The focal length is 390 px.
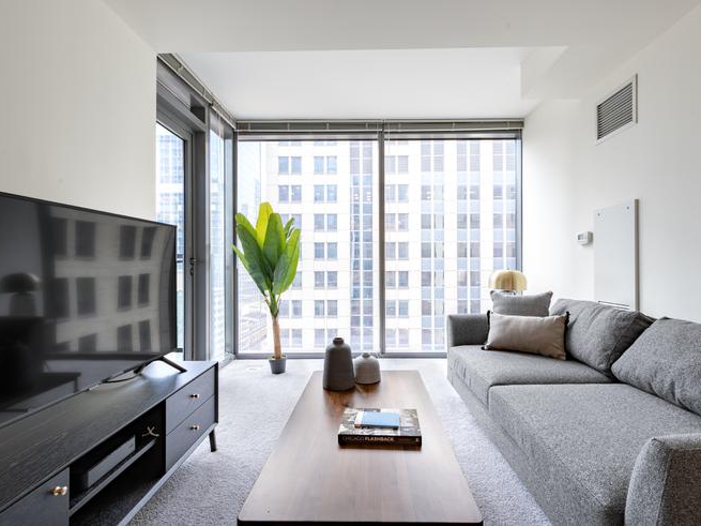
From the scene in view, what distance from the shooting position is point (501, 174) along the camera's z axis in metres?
4.35

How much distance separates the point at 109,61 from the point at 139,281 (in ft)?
3.93

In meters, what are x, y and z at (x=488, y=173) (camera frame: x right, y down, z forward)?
(1.56, -1.01, 4.35)

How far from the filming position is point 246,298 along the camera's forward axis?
4371 millimetres

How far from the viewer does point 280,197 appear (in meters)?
4.40

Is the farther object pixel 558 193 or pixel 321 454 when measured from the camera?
pixel 558 193

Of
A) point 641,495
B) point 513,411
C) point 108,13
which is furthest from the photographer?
point 108,13

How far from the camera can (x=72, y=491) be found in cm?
129

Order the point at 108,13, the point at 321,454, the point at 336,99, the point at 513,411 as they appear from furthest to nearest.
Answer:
1. the point at 336,99
2. the point at 108,13
3. the point at 513,411
4. the point at 321,454

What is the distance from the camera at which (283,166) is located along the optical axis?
4.41m

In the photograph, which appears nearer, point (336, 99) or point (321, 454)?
point (321, 454)

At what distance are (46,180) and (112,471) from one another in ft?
4.03

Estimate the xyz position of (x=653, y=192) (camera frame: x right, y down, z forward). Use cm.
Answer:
(192, -45, 241)

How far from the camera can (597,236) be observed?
295 cm

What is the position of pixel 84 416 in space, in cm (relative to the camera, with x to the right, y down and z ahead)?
(-101, 58, 153)

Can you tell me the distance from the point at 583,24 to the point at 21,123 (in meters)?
2.87

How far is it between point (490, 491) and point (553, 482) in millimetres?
559

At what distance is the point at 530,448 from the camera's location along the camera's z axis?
1.55 metres

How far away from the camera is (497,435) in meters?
2.01

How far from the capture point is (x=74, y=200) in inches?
74.3

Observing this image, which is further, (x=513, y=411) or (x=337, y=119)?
(x=337, y=119)

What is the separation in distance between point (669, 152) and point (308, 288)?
3.33 meters

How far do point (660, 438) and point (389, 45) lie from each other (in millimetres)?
2460
